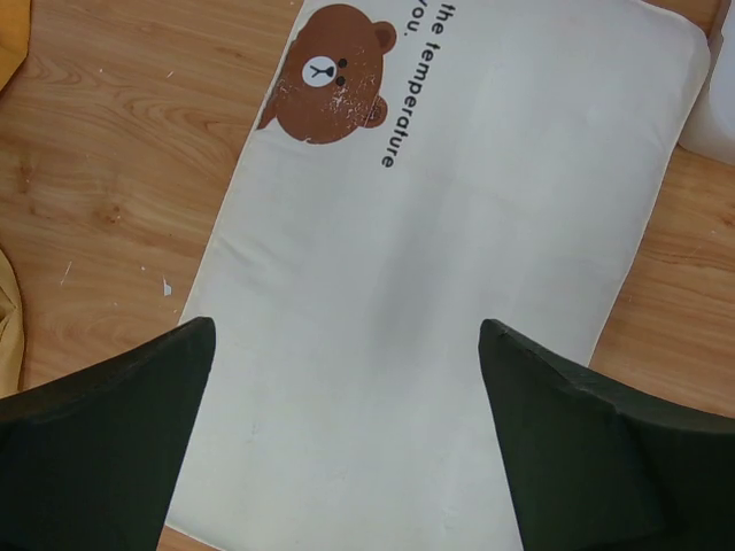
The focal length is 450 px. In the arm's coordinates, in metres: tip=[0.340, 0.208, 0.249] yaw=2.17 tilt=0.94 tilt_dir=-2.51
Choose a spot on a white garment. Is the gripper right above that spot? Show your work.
White garment: at (350, 278)
Spot straight below the gripper: (364, 319)
Offset right in the image ~ -0.009 m
Offset up in the image ~ 0.027 m
Image right, in the arm's axes = (cos(yaw), sin(yaw)) = (cos(2.17), sin(2.17)) = (-0.564, 0.826)
Image up, in the arm's axes = (-sin(yaw), cos(yaw)) = (-0.826, -0.564)
Move = offset right * image right + offset up * image up = -0.009 * (-0.564, 0.826) + 0.027 * (-0.826, -0.564) = (-0.017, -0.023) m
Goal = tip + move = (0.340, 0.208) + (-0.017, -0.023) = (0.323, 0.185) m
Distance to move = sqrt((-0.017)**2 + (-0.023)**2) = 0.029 m
Lined up (within 0.02 m)? 0.029 >= 0.02, so no
